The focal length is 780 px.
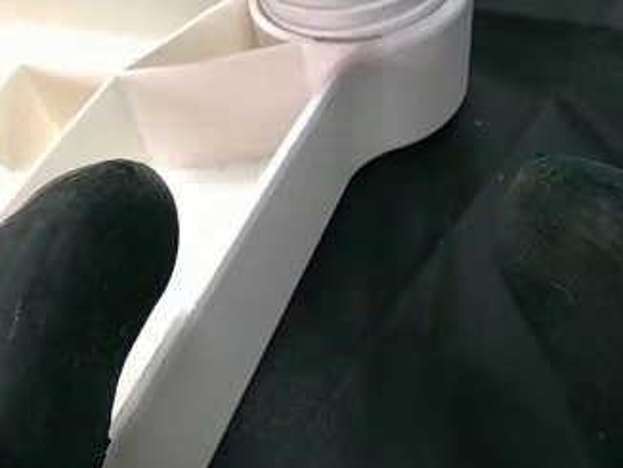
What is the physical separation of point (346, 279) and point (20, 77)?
0.102 meters

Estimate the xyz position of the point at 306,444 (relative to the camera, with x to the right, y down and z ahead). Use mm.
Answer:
(-1, 38, 149)

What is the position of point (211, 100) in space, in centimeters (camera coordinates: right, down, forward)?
(-2.4, -3.2, 18.3)

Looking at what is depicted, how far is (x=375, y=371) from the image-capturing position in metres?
0.156

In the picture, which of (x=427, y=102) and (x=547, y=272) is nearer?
(x=547, y=272)

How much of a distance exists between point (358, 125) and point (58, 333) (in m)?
0.126

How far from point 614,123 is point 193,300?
0.373 feet

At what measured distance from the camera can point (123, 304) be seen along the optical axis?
0.274ft

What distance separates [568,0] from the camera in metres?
0.216

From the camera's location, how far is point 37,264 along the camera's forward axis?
7.0 cm

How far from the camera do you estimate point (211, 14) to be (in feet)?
0.601

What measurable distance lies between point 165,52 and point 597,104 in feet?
0.345

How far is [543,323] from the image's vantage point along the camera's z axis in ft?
0.298

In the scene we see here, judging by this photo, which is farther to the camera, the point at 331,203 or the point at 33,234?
the point at 331,203

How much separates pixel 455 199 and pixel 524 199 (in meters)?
0.086

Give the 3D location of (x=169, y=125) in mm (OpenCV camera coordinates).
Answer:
(-35, -27, 188)

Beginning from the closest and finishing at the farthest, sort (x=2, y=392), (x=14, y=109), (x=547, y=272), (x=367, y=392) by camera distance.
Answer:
(x=2, y=392)
(x=547, y=272)
(x=367, y=392)
(x=14, y=109)

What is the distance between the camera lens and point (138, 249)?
0.290 ft

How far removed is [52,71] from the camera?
19.9 centimetres

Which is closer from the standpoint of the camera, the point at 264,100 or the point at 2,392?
the point at 2,392

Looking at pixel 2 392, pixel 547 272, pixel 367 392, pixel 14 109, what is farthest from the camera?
pixel 14 109

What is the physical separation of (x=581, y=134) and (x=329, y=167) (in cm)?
6.1

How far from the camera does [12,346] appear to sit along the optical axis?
63 millimetres
